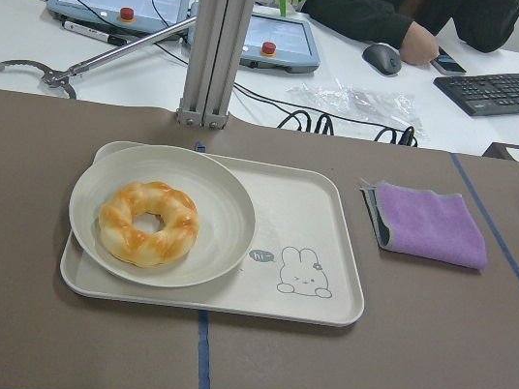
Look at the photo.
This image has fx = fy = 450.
Q: distance between the plate at x=226, y=210 and the tray at x=296, y=274 (inches)? Round it. Tell me briefly. Straight line: 4in.
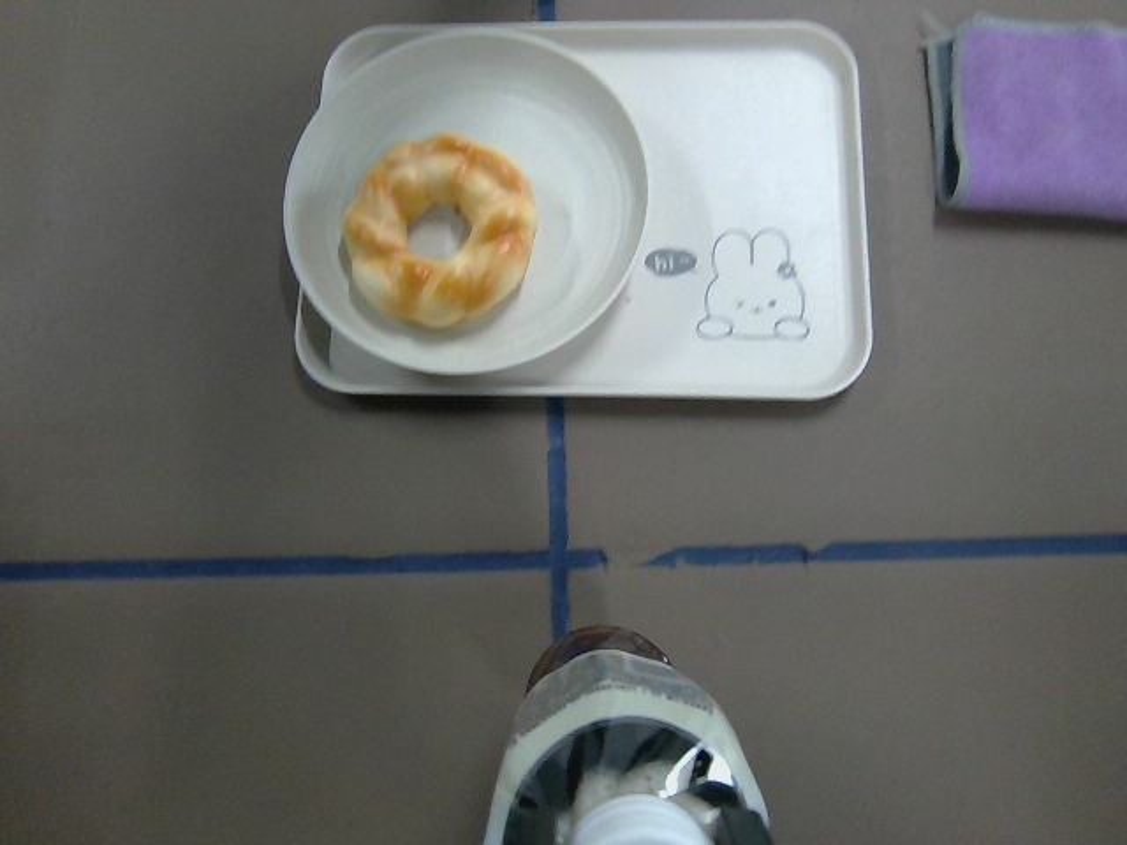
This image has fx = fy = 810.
Q: distance between the tray at x=742, y=303 and the plate at x=511, y=92 (inches)? Round it. Tell me briefly. Straight line: 7in.
